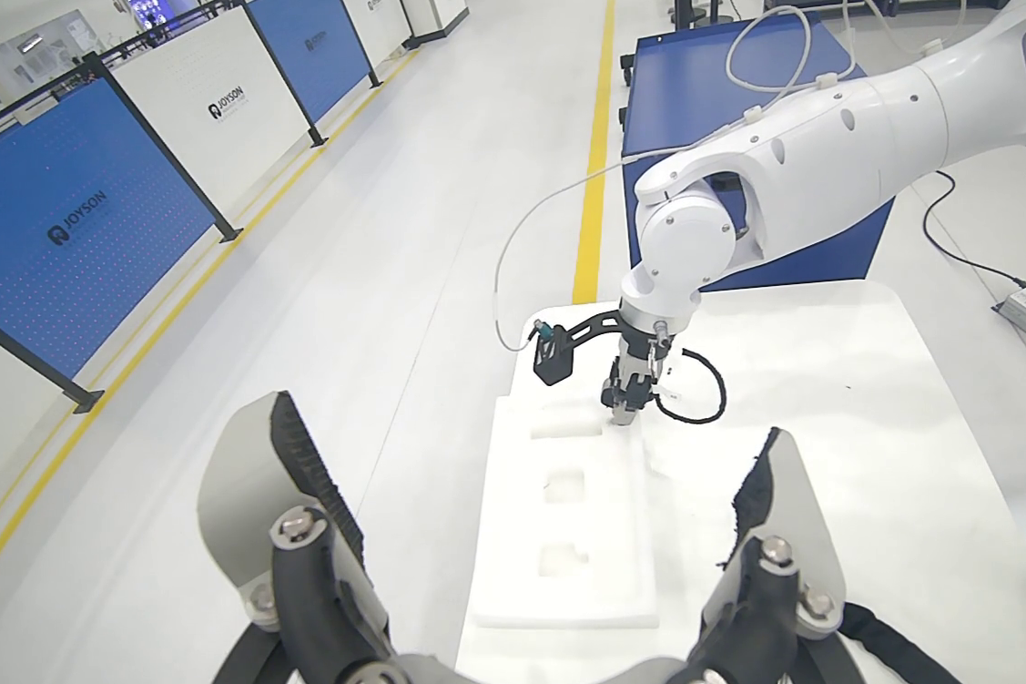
1. Camera-wise, the blue cabinet at [689, 102] or the foam block at [567, 537], which is closer?
I'd say the foam block.
2. Give me the width of the foam block at [567, 537], please.
Maybe 19.8cm.
